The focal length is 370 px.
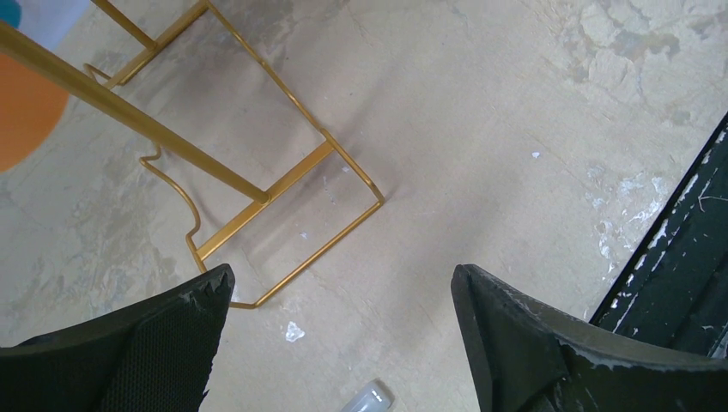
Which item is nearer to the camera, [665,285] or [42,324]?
[665,285]

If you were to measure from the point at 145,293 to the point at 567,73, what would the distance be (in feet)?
1.46

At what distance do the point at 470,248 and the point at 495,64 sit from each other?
16.9cm

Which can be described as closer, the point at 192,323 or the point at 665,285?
the point at 192,323

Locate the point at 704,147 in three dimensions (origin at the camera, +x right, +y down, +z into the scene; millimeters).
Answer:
(251, -47, 273)

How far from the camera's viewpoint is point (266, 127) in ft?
1.24

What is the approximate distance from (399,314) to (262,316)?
12.4 cm

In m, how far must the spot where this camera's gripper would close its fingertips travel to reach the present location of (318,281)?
0.18

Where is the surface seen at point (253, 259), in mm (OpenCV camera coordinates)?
(-108, 47, 344)

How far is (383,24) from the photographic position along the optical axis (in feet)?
1.22

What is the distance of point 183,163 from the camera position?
1.290 feet

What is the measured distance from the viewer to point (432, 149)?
326 millimetres

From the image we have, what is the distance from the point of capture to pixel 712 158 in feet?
0.88

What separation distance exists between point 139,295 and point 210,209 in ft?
0.37

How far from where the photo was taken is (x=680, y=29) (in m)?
0.30

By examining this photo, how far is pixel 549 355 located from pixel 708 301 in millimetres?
251

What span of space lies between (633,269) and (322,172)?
0.861 feet

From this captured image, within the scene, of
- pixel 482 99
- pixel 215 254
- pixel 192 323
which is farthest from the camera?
pixel 215 254

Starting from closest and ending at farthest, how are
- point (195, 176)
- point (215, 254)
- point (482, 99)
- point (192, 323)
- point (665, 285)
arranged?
1. point (192, 323)
2. point (665, 285)
3. point (482, 99)
4. point (215, 254)
5. point (195, 176)

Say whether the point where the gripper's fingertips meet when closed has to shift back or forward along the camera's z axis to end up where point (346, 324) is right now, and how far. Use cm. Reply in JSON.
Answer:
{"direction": "forward", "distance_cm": 15.9}

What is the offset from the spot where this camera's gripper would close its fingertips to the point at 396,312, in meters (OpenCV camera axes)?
(0.029, 0.058, 0.151)

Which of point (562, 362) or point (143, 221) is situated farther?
point (143, 221)

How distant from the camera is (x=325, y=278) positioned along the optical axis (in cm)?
32.1

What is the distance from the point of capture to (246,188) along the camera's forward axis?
27.1 centimetres

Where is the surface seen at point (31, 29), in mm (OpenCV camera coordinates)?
(-461, -245, 499)

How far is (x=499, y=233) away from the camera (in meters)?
0.29

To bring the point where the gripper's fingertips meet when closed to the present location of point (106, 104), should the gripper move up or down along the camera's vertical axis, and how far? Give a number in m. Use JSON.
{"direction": "up", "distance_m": 0.072}
